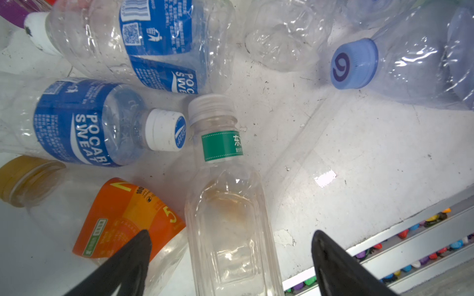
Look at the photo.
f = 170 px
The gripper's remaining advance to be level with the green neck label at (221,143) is 50 mm.
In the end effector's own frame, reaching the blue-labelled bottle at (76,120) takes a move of 99 mm to the left, 53 mm up and 42 mm forward.
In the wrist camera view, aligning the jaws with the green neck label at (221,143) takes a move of 7 mm to the left and 34 mm up.
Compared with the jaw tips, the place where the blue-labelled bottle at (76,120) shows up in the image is higher.
